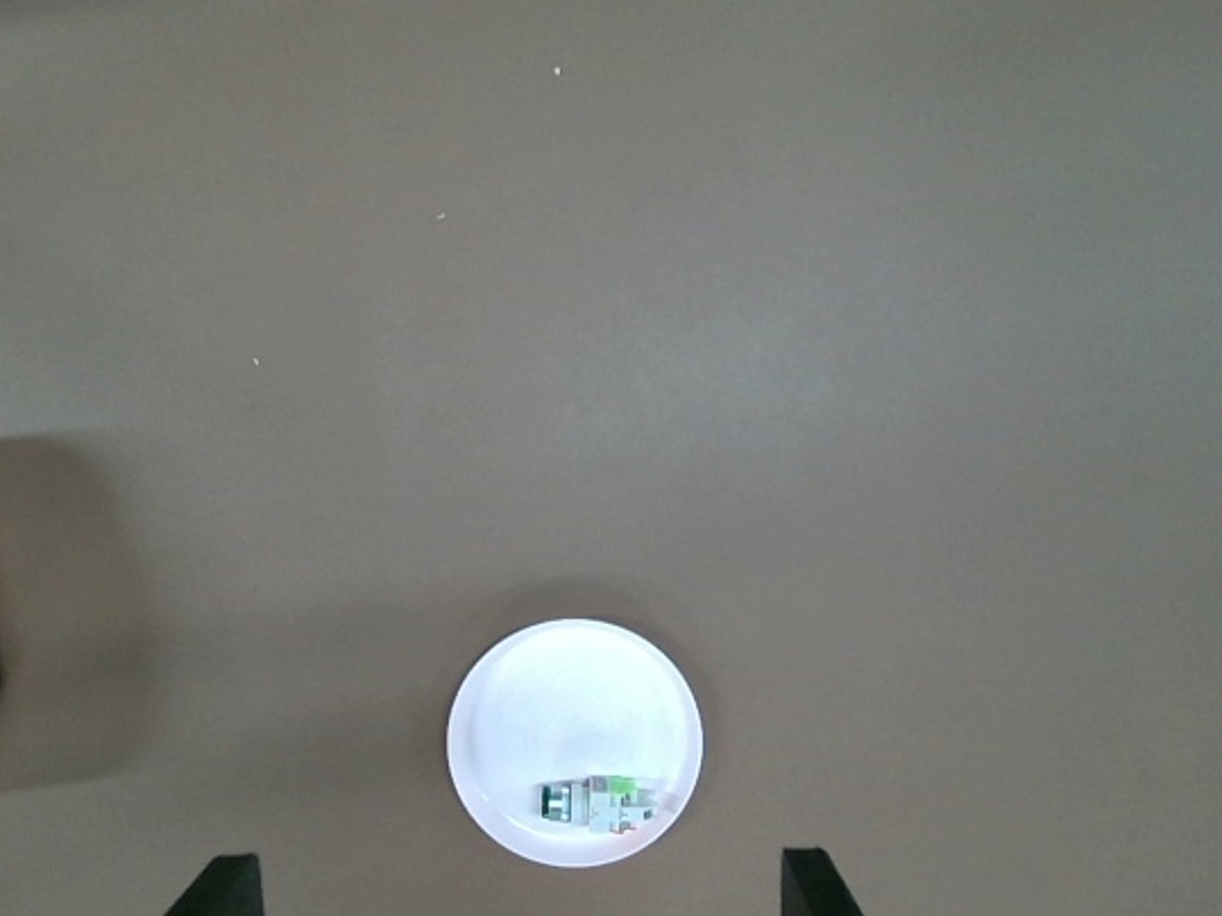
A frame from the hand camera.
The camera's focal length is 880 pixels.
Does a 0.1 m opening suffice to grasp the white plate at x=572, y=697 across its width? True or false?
false
